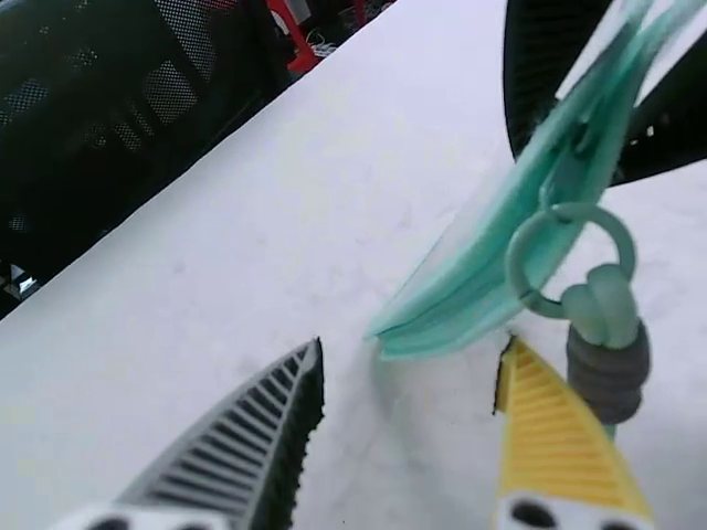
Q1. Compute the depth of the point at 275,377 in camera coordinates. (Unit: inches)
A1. 5

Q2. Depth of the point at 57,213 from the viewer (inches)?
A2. 23

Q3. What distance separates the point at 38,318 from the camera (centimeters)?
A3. 43

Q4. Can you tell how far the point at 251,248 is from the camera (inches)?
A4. 15

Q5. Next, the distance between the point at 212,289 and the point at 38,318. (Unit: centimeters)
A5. 17

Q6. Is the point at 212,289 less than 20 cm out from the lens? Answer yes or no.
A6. No.

